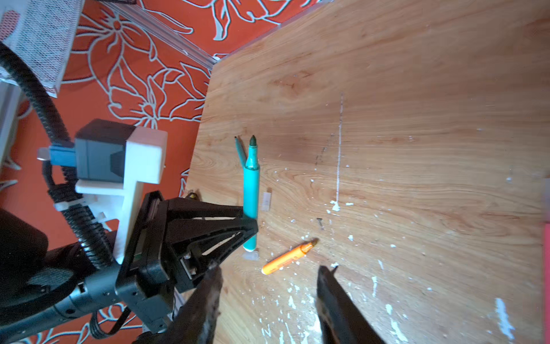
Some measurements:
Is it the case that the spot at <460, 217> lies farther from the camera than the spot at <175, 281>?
Yes.
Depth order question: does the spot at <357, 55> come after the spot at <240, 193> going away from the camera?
No.
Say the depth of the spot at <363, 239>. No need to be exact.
26 centimeters.
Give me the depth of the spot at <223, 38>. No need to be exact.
61 centimeters.
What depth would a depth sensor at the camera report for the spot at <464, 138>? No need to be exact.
21 centimeters.
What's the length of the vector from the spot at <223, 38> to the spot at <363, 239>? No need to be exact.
65 centimeters.
